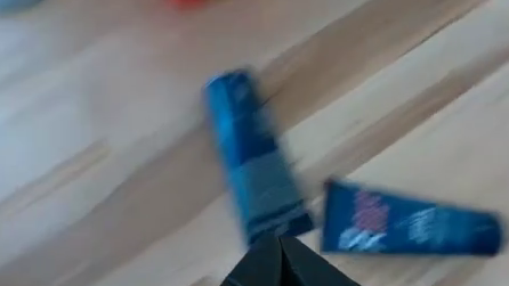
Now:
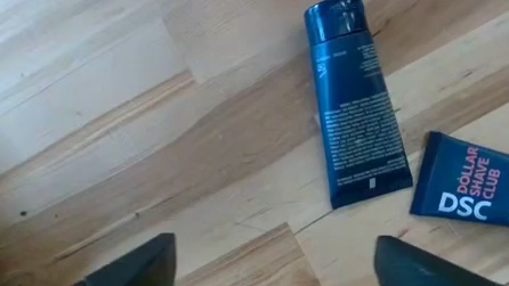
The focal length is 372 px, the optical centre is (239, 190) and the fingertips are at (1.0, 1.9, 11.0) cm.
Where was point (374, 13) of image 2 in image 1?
[268, 80]
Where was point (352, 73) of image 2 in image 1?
[249, 137]
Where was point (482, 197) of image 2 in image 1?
[376, 231]
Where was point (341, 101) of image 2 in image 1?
[244, 161]
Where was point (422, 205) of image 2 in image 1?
[331, 243]
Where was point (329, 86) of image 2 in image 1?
[233, 148]
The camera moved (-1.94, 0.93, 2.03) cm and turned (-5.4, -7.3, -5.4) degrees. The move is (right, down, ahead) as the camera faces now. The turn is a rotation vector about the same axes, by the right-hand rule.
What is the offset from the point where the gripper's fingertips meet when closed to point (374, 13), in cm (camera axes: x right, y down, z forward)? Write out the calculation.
Same point in image 1: (268, 80)
Lens distortion: small
Corrected for the turn = (268, 80) rotated by (5.4, 7.3, 5.4) degrees = (331, 44)
Shift in x = 331 - 374 = -43 px
Pixels from centre = 331 - 239 = 92 px
Depth = (focal length · move right - pixels from centre · move ahead) / shift = (372 · (-1.94) - 92 · 2.03) / (-43) = (-721.68 - 186.76) / (-43) = -908.44 / (-43) = 21.1 cm
Right of the camera ≈ 7.7 cm
Down from the camera ≈ -10.2 cm
From the fingertips = (right, down, depth) - fingertips = (7.7, -10.2, 21.1) - (1.0, 1.9, 11.0) = (6.7, -12.1, 10.1) cm
Between the fingers? no
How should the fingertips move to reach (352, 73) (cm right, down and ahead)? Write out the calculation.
Same point in image 1: (249, 137)
Lens distortion: small
Corrected for the turn = (249, 137) rotated by (5.4, 7.3, 5.4) degrees = (304, 103)
Shift in x = 304 - 352 = -48 px
Pixels from centre = 304 - 239 = 65 px
Depth = (focal length · move right - pixels from centre · move ahead) / shift = (372 · (-1.94) - 65 · 2.03) / (-48) = (-721.68 - 131.95) / (-48) = -853.63 / (-48) = 17.8 cm
Right of the camera = (x - centre x) · depth / focal length = (352 - 239) · 17.8 / 372 = 5.4 cm
Down from the camera = (y - centre y) · depth / focal length = (73 - 190) · 17.8 / 372 = -5.6 cm
From the fingertips = (right, down, depth) - fingertips = (5.4, -5.6, 17.8) - (1.0, 1.9, 11.0) = (4.4, -7.5, 6.8) cm
Between the fingers? no
